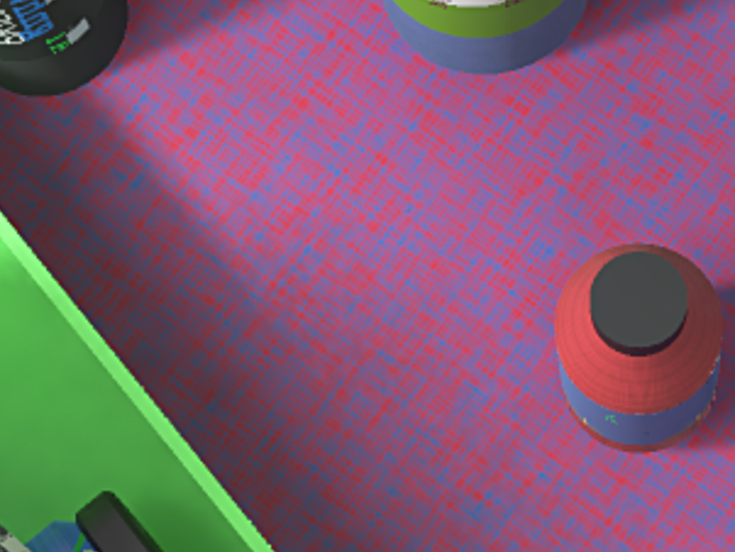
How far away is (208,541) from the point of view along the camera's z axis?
97.3 cm

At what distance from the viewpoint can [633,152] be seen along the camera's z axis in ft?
3.267

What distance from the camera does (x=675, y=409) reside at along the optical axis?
909 mm

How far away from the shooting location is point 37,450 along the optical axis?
3.237ft

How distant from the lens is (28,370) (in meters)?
0.994

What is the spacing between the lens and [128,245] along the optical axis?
3.296 ft

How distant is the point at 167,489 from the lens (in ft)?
3.212

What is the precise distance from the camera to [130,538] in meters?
0.914

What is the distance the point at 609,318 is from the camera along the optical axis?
867 millimetres
